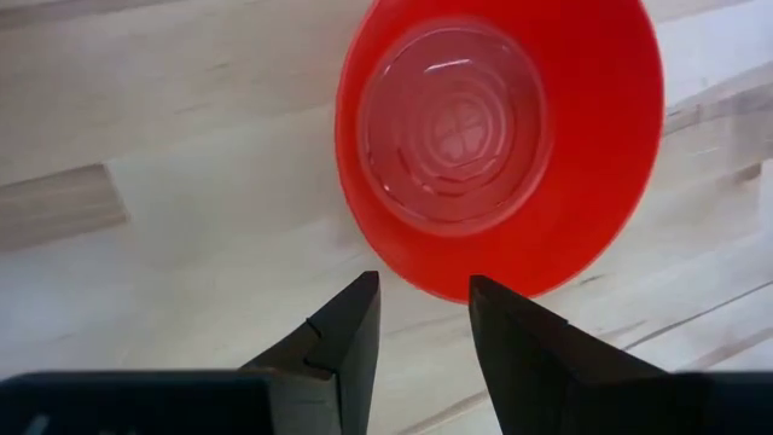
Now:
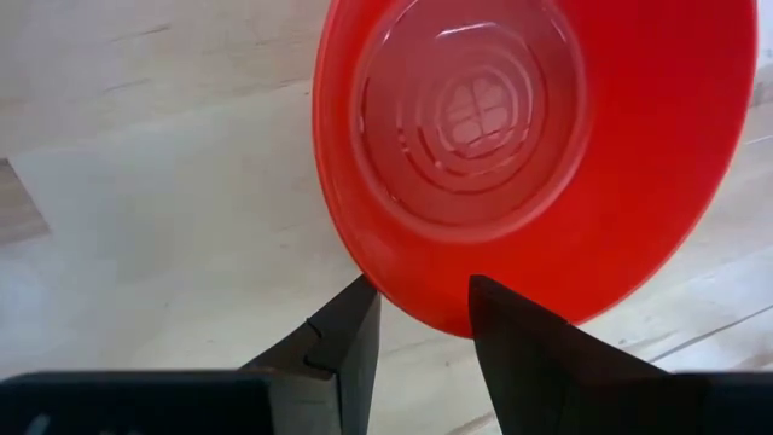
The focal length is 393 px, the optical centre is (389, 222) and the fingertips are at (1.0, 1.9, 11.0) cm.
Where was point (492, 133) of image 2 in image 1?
[473, 145]
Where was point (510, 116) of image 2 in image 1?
[490, 131]
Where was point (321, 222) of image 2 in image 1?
[341, 217]
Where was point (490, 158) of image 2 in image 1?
[476, 165]
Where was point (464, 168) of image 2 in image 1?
[453, 175]
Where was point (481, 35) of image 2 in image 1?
[459, 69]
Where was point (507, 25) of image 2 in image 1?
[479, 61]
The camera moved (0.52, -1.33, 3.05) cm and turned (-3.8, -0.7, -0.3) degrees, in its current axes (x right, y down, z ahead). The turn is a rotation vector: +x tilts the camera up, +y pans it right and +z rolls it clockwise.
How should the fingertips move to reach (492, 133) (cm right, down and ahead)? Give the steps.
Same point in image 1: (473, 145)
Lens distortion: small
With the camera's turn undone = (473, 145) rotated by (3.8, 0.7, 0.3) degrees = (480, 118)
Disparity in y = 118 - 133 = -15 px
Pixels from centre = 118 - 222 = -104 px
Depth = (focal length * move down - pixels from centre * move ahead) / disparity = (393 * (-1.33) - (-104) * 3.05) / (-15) = (-522.69 - (-317.2)) / (-15) = -205.49 / (-15) = 13.7 cm
Right of the camera = (x - centre x) * depth / focal length = (492 - 389) * 13.7 / 393 = 3.6 cm
Down from the camera = (y - centre y) * depth / focal length = (133 - 222) * 13.7 / 393 = -3.1 cm
Offset = (right, down, depth) - fingertips = (3.6, -3.1, 13.7) - (1.0, 1.9, 11.0) = (2.6, -5.0, 2.7) cm
Would the fingertips close on that exact spot? no
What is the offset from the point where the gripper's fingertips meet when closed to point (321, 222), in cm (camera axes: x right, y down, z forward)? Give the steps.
Same point in image 1: (341, 217)
Lens distortion: small
With the camera's turn undone = (341, 217) rotated by (3.8, 0.7, 0.3) degrees = (346, 191)
Disparity in y = 191 - 222 = -31 px
Pixels from centre = 191 - 222 = -31 px
Depth = (focal length * move down - pixels from centre * move ahead) / disparity = (393 * (-1.33) - (-31) * 3.05) / (-31) = (-522.69 - (-94.55)) / (-31) = -428.14 / (-31) = 13.8 cm
Right of the camera = (x - centre x) * depth / focal length = (321 - 389) * 13.8 / 393 = -2.4 cm
Down from the camera = (y - centre y) * depth / focal length = (222 - 222) * 13.8 / 393 = 0.0 cm
Offset = (right, down, depth) - fingertips = (-2.4, 0.0, 13.8) - (1.0, 1.9, 11.0) = (-3.4, -1.9, 2.8) cm
Would the fingertips close on that exact spot? no
